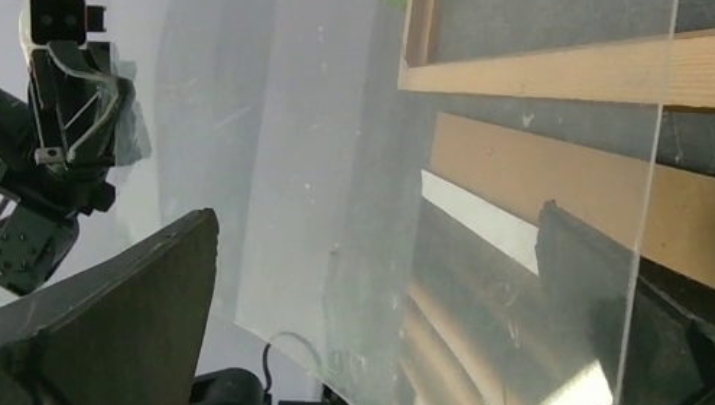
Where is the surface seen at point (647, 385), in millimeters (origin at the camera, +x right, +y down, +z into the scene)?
(40, 25, 87)

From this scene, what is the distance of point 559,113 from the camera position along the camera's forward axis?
8.33 inches

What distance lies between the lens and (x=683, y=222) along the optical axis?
0.150 metres

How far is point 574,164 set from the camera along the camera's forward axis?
0.654 feet

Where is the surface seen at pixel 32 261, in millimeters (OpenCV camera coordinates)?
(-272, 48, 539)

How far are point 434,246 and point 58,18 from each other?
0.359 m

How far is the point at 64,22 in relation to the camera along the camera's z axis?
501 mm

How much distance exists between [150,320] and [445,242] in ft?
0.818

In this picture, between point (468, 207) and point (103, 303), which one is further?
point (468, 207)

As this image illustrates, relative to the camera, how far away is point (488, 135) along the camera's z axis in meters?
0.287

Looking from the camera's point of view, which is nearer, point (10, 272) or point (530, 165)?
point (530, 165)

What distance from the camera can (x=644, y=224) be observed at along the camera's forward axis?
164mm

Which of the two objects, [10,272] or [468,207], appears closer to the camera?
[468,207]

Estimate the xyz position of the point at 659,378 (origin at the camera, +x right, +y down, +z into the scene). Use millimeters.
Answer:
(40, 23, 83)

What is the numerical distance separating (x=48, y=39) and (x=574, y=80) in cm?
45.4

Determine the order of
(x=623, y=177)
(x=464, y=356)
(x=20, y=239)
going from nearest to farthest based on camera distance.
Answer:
(x=623, y=177) → (x=464, y=356) → (x=20, y=239)

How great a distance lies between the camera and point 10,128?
520 millimetres

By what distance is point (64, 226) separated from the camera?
54.8 centimetres

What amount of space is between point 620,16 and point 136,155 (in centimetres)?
37.7

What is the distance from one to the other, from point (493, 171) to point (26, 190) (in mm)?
429

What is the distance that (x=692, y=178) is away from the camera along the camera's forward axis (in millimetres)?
148

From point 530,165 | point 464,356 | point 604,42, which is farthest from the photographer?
point 464,356
